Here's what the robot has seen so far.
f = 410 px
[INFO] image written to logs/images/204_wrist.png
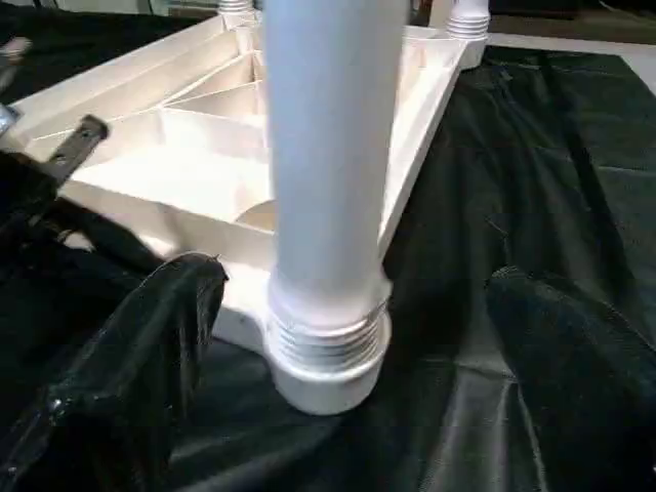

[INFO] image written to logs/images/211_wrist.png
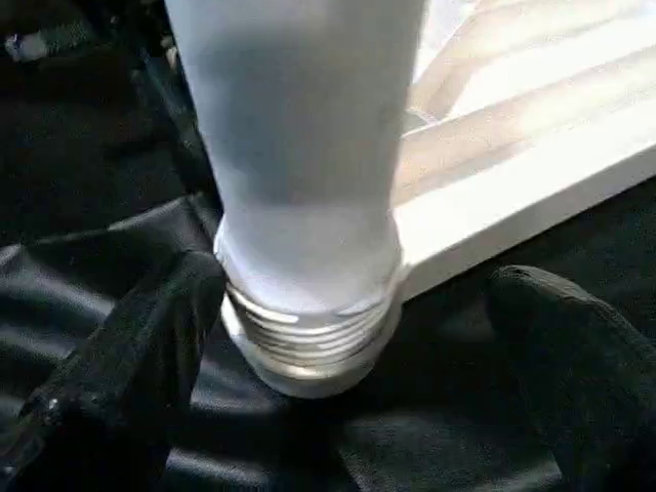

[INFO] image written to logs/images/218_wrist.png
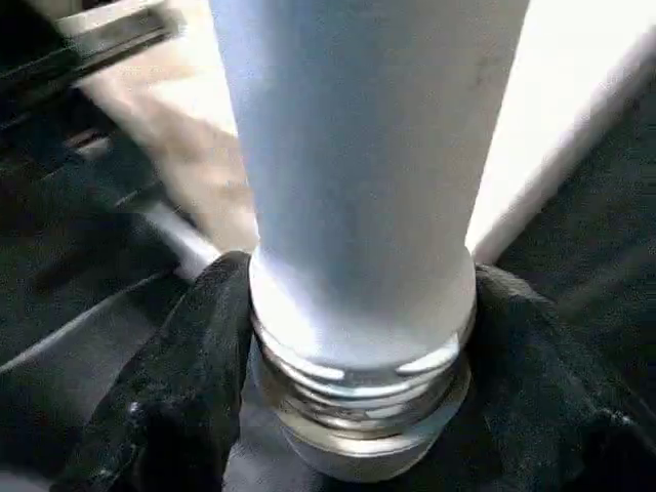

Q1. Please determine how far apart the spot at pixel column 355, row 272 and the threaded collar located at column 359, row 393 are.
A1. ~2.7 cm

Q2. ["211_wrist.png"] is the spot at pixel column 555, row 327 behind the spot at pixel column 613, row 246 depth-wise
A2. No

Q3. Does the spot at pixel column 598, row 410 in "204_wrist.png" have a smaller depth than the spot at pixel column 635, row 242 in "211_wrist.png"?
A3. Yes

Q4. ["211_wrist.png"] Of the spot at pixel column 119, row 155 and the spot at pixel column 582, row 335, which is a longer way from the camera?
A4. The spot at pixel column 119, row 155

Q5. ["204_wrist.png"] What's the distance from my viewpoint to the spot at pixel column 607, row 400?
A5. ~6.5 cm

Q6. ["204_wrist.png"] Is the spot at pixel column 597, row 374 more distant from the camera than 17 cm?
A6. No

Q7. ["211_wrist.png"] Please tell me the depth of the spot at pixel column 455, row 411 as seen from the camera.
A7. ~16.7 cm

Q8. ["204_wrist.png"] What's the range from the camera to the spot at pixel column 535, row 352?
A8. ~8.3 cm

